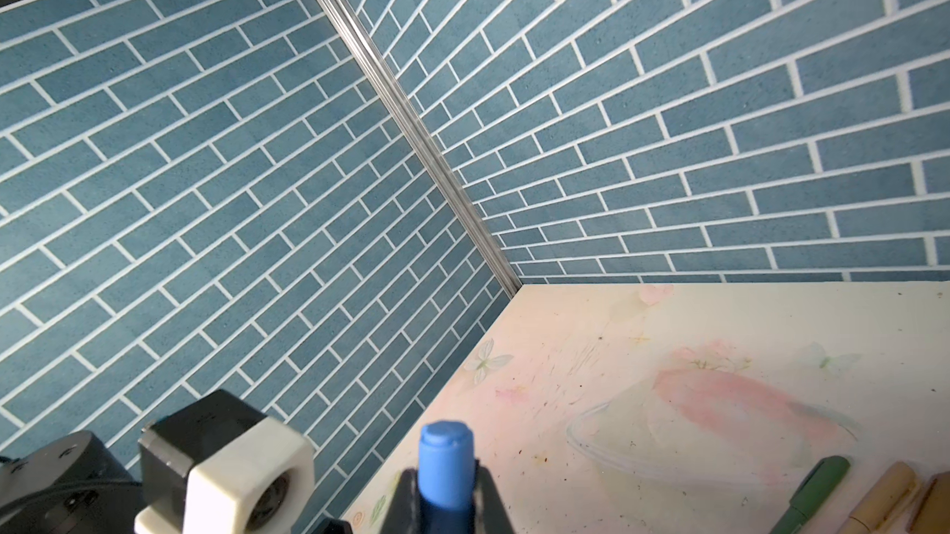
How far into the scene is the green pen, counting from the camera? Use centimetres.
Roughly 30.7 centimetres from the viewpoint.

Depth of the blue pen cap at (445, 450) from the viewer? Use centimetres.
Maybe 8.0 centimetres.

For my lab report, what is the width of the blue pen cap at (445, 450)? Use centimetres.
The blue pen cap at (445, 450): about 1.2 centimetres.

